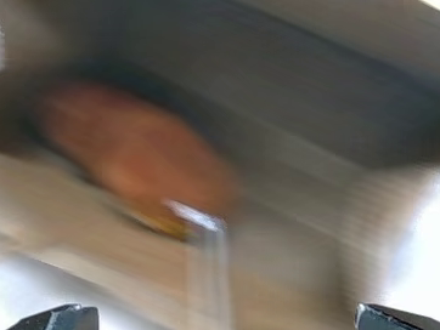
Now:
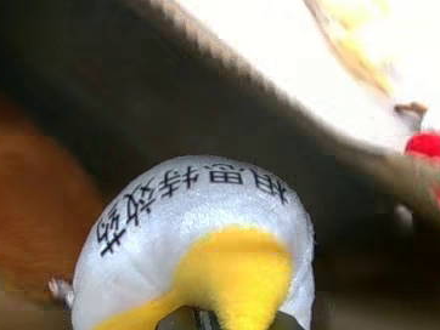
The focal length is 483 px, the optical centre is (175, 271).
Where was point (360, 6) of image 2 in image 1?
out of view
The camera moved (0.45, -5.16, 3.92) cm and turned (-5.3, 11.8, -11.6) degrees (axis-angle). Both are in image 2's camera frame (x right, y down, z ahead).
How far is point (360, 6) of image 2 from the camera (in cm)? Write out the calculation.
Match in image 1: out of view, so can't triangulate
Estimated depth ≈ 45.2 cm
